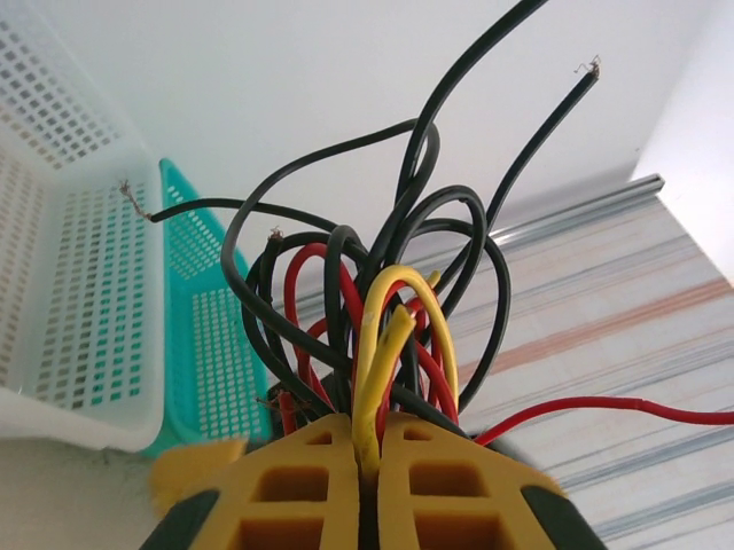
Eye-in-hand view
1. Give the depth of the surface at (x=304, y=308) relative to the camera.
0.949 m
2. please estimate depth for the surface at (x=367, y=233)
0.917 m
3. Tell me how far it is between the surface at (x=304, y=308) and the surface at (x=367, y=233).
0.209 m
